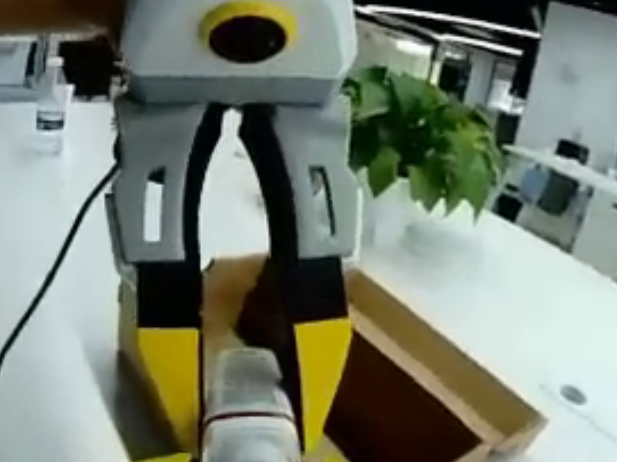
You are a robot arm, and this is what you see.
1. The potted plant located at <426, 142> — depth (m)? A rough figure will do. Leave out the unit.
0.73
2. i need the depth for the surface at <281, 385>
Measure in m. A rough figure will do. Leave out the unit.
0.16
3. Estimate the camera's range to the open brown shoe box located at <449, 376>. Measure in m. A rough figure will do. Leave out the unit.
0.47
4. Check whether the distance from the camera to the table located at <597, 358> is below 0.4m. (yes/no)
No.
